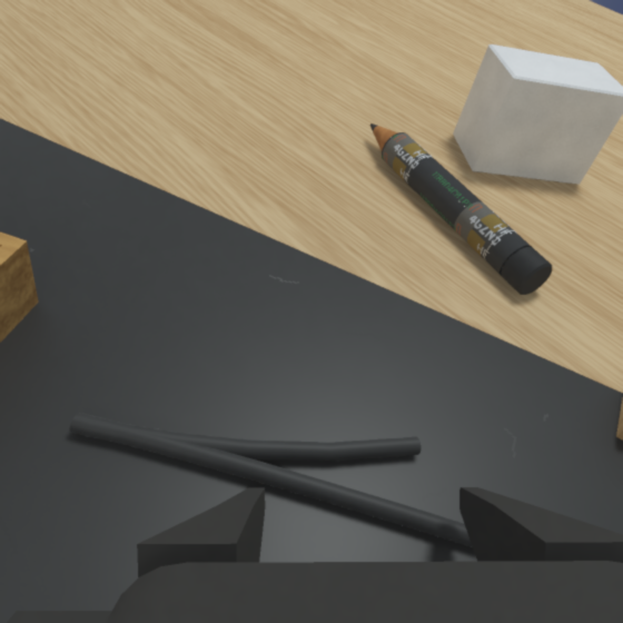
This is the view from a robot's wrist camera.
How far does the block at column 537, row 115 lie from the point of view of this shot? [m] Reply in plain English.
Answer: Somewhere near 0.291 metres.
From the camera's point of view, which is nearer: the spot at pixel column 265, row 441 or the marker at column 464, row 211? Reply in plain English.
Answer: That's the spot at pixel column 265, row 441.
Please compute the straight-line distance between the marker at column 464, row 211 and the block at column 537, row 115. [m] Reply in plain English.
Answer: 0.080 metres or so.
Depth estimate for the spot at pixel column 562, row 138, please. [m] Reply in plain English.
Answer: Estimated at 0.302 metres.
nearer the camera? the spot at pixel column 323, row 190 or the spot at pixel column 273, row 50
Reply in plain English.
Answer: The spot at pixel column 323, row 190 is nearer.
